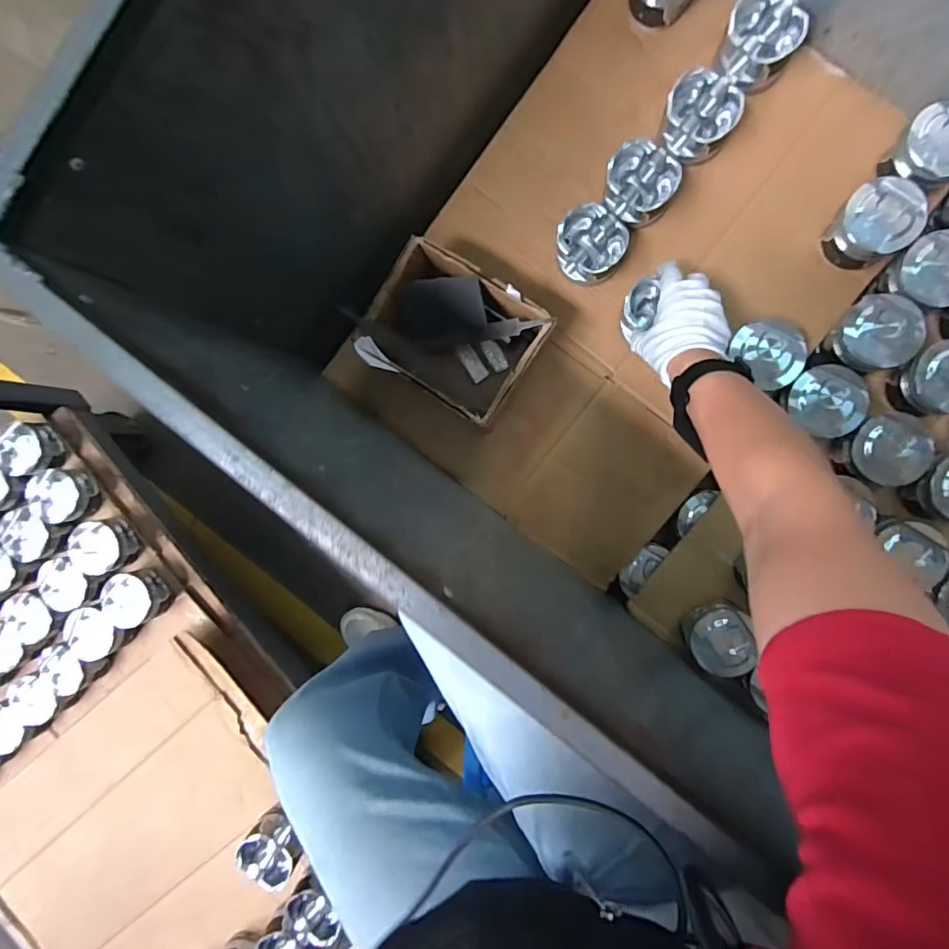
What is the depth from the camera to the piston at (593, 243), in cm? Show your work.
Opposite edges: (593, 201), (593, 284)
True size across the view ≈ 10.5 cm
Apparent size = 284 - 201 = 83 px
Focal length ≈ 480 px
Depth = focal length × true size / apparent size = 480 × 10.5 / 83 = 60.7 cm
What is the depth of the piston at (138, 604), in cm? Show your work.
Opposite edges: (106, 617), (160, 576)
True size across the view ≈ 11.0 cm
Apparent size = √((160 - 106)² + (617 - 576)²) = 68 px
Depth = focal length × true size / apparent size = 480 × 11.0 / 68 = 77.6 cm
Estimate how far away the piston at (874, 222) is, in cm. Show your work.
Opposite edges: (831, 263), (917, 185)
True size across the view ≈ 13.7 cm
Apparent size = √((917 - 831)² + (263 - 185)²) = 116 px
Depth = focal length × true size / apparent size = 480 × 13.7 / 116 = 56.7 cm
